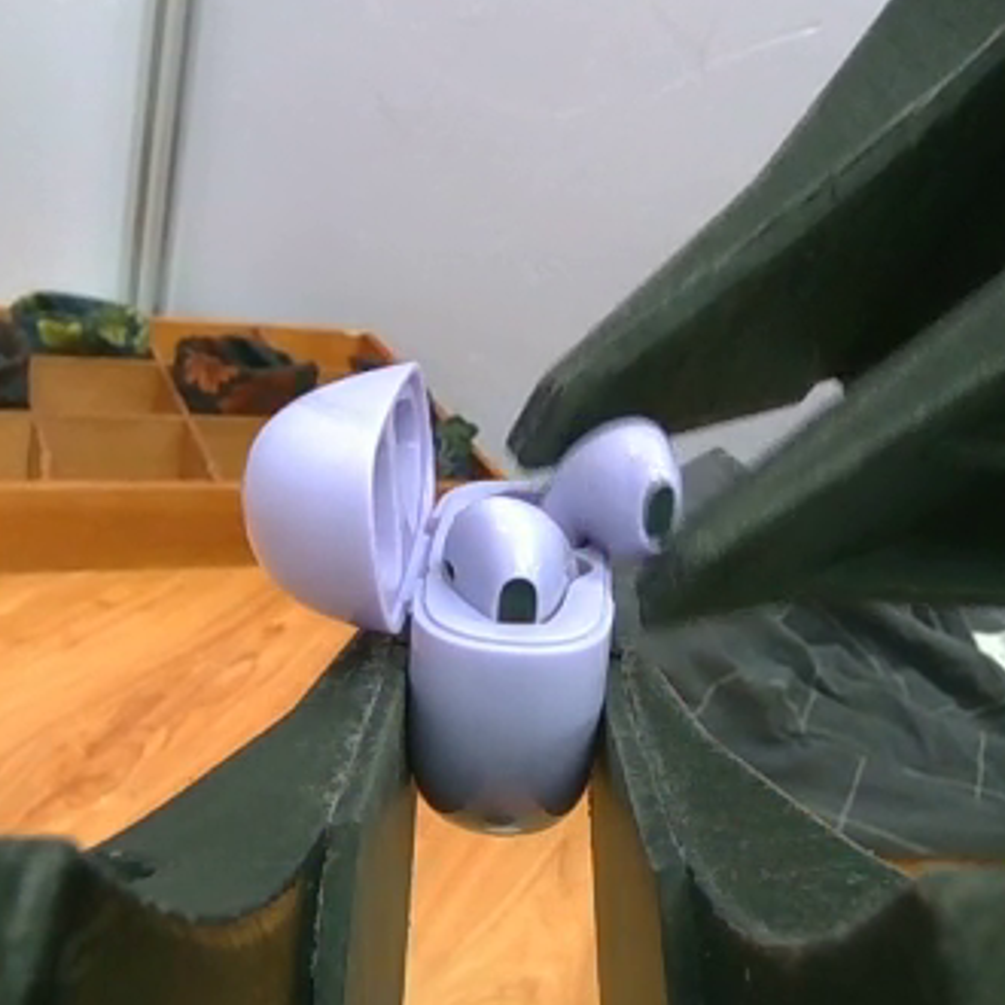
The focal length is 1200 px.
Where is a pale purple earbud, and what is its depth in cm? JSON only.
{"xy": [616, 485], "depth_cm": 12.6}
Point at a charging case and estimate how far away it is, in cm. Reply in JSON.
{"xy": [339, 491], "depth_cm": 11.3}
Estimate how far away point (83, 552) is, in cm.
60.5
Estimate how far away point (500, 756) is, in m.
0.114
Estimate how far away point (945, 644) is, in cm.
61.4
